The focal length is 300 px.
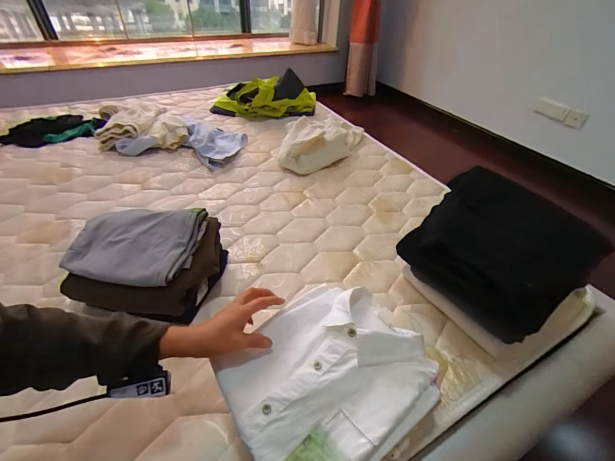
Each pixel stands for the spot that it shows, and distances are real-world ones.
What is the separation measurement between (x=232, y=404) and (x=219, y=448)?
108 mm

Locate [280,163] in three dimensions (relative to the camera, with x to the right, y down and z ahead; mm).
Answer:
(-91, -224, 998)

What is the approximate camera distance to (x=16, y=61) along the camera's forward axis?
1.819 meters

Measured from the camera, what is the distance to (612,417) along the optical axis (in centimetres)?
138.3

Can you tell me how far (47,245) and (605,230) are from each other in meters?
2.440

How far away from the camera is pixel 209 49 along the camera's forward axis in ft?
7.273

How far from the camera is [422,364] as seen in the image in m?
0.436

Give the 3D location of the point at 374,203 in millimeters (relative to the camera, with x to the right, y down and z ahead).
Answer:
(201, -79, 889)

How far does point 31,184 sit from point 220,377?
36.61 inches

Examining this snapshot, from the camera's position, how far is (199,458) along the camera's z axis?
1.404 ft

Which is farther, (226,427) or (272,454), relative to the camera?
(226,427)

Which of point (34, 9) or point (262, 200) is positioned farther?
point (34, 9)

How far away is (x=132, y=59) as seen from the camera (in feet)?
6.873

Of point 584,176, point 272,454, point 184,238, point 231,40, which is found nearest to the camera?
point 272,454

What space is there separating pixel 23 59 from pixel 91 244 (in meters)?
2.092

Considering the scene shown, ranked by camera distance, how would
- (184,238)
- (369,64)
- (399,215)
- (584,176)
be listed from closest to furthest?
(184,238)
(399,215)
(584,176)
(369,64)

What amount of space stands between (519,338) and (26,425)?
31.44 inches

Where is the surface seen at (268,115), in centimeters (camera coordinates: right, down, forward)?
(-16.9, -49.0, 127.1)

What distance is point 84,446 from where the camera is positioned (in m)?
0.443

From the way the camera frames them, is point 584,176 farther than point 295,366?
Yes

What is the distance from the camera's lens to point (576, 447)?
1.403 meters

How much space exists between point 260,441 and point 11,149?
130.5cm

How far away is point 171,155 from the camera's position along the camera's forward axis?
1.059 metres
